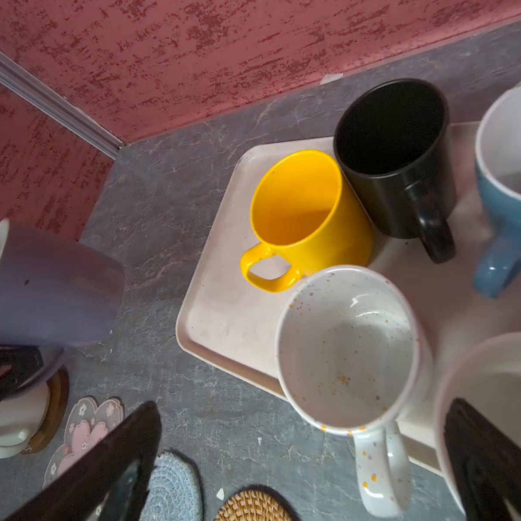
camera-to-speckled white mug at (x=347, y=352) distance:
0.25 metres
the speckled white mug at (x=347, y=352) lateral offset from jaws:
Right: 0.05 metres
